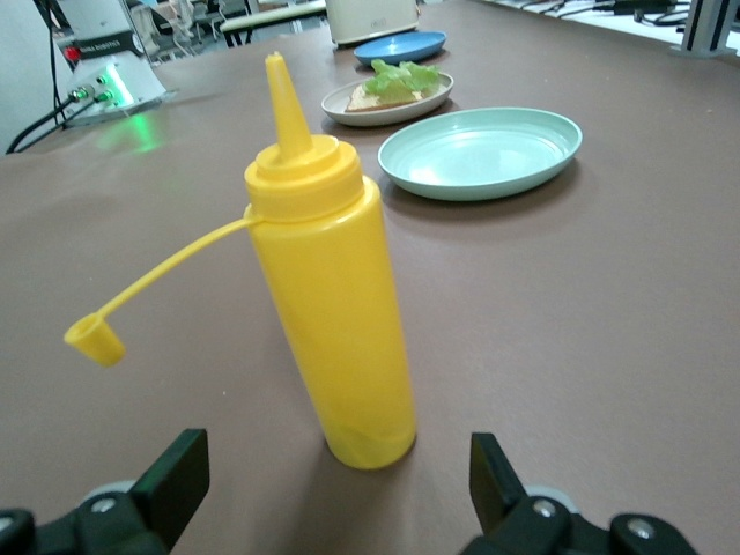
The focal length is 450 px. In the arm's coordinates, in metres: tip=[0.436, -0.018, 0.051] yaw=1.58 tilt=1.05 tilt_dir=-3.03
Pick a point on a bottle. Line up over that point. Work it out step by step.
Bottle: pixel (330, 313)
Where the gripper would land: (372, 514)
Error right in the image ≈ 0.004 m
Error up in the image ≈ 0.019 m
Image right, in the arm's axes = (cos(yaw), sin(yaw)) = (cos(1.58), sin(1.58)) = (-0.009, 1.000)
Image up, in the arm's axes = (-sin(yaw), cos(yaw)) = (-1.000, -0.009)
Move = error right * image right + error up * image up = 0.004 * (-0.009, 1.000) + 0.019 * (-1.000, -0.009) = (-0.019, 0.004) m
Goal = tip + move = (0.436, -0.018) + (-0.019, 0.004) = (0.417, -0.014) m
Distance to move = sqrt((-0.019)^2 + 0.004^2) = 0.019 m
Lined up to begin with (within 0.02 m)? 0.019 < 0.02, so yes
